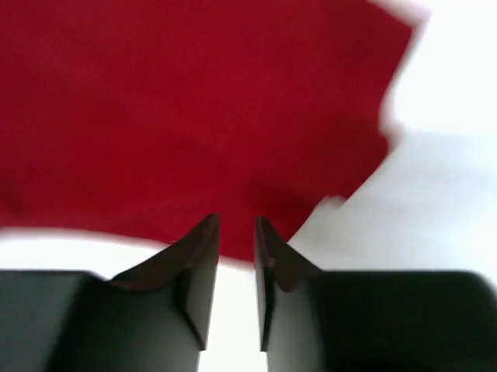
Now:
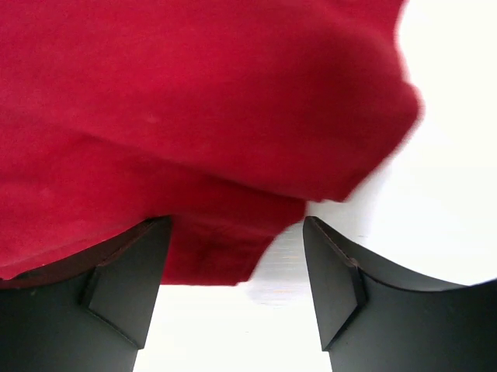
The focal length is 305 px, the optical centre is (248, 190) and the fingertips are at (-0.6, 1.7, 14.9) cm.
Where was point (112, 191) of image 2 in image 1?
[199, 178]
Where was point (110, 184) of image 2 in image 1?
[198, 174]
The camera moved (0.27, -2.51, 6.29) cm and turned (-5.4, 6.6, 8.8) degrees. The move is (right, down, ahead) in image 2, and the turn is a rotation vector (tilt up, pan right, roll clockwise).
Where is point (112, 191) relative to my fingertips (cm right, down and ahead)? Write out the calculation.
In image 1: (199, 178)
Lens distortion: small
Corrected for the turn = (199, 178) rotated by (5.4, -6.6, -8.8) degrees = (158, 159)
Parallax in x = 158 - 112 = 46 px
Pixels from centre = 158 - 248 = -90 px
Depth = (focal length · move right - pixels from centre · move ahead) / parallax = (305 · 0.27 - (-90) · 6.29) / 46 = (82.35 - (-566.1)) / 46 = 648.45 / 46 = 14.1 cm
Right of the camera = (x - centre x) · depth / focal length = (112 - 248) · 14.1 / 305 = -6.3 cm
Down from the camera = (y - centre y) · depth / focal length = (191 - 190) · 14.1 / 305 = 0.0 cm
From the fingertips = (right, down, depth) - fingertips = (-6.3, 0.0, 14.1) - (-0.6, 1.7, 14.9) = (-5.7, -1.7, -0.8) cm
Would closing now pinch that exact spot? no
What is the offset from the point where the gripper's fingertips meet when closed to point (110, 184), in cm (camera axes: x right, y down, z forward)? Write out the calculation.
In image 1: (198, 174)
Lens distortion: small
Corrected for the turn = (198, 174) rotated by (5.4, -6.6, -8.8) degrees = (156, 155)
Parallax in x = 156 - 110 = 46 px
Pixels from centre = 156 - 248 = -92 px
Depth = (focal length · move right - pixels from centre · move ahead) / parallax = (305 · 0.27 - (-92) · 6.29) / 46 = (82.35 - (-578.68)) / 46 = 661.03 / 46 = 14.4 cm
Right of the camera = (x - centre x) · depth / focal length = (110 - 248) · 14.4 / 305 = -6.5 cm
Down from the camera = (y - centre y) · depth / focal length = (184 - 190) · 14.4 / 305 = -0.3 cm
From the fingertips = (right, down, depth) - fingertips = (-6.5, -0.3, 14.4) - (-0.6, 1.7, 14.9) = (-5.9, -2.0, -0.5) cm
Would closing now pinch that exact spot? no
